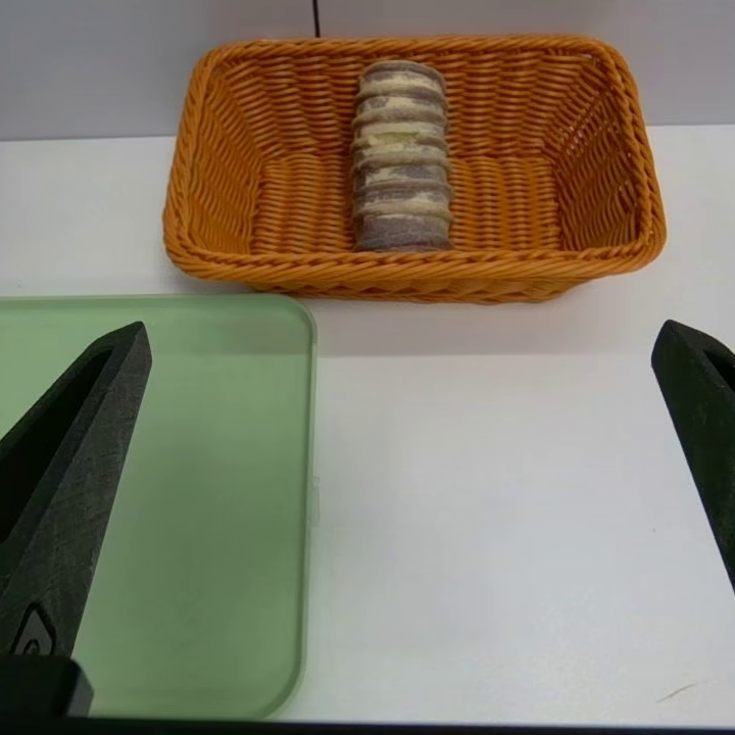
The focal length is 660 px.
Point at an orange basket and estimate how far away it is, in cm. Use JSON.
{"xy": [556, 207], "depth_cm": 48.2}
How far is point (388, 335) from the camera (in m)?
0.459
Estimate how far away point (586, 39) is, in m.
0.455
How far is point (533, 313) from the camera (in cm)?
46.1
